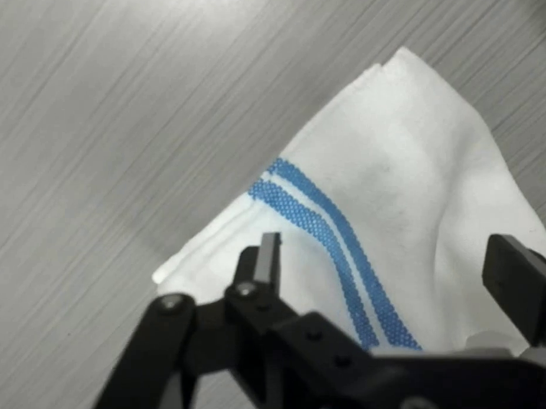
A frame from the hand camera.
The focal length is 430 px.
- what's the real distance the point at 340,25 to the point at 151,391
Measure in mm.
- 156 millimetres
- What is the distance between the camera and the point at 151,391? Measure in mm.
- 84 millimetres
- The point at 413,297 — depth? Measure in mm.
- 197 millimetres
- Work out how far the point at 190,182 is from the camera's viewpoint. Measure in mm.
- 209 millimetres
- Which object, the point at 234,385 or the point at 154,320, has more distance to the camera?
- The point at 234,385
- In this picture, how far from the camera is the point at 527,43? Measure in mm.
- 174 millimetres
